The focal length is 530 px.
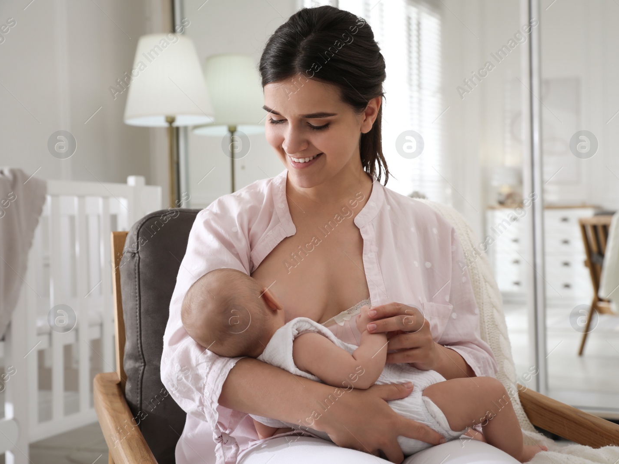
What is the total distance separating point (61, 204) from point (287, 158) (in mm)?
1787

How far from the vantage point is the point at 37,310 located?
2.36m

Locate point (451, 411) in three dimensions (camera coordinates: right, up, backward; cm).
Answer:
(23, -29, -87)

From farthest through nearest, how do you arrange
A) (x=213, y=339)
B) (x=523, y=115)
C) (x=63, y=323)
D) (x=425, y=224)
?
1. (x=523, y=115)
2. (x=63, y=323)
3. (x=425, y=224)
4. (x=213, y=339)

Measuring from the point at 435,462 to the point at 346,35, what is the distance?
762mm

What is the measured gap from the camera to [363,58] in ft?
3.39

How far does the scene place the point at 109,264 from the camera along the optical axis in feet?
8.75

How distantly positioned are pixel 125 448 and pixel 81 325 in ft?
5.25

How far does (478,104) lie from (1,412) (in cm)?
291

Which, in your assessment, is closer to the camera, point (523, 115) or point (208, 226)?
point (208, 226)

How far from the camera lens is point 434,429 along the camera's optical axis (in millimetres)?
862

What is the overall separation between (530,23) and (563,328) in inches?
62.2

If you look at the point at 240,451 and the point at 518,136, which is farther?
the point at 518,136

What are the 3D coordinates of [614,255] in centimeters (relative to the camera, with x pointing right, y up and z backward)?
(149, -11, -257)

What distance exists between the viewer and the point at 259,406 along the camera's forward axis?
2.78ft

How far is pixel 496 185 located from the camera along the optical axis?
2.81m

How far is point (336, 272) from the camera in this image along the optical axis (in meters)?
1.04

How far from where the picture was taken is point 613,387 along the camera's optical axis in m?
2.63

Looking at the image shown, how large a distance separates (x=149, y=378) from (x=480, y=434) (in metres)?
0.67

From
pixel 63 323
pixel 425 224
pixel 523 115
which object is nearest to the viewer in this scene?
pixel 425 224

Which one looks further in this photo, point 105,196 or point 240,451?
point 105,196

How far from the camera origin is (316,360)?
2.86ft

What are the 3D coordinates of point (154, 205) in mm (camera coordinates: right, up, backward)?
(-793, 138, -2754)
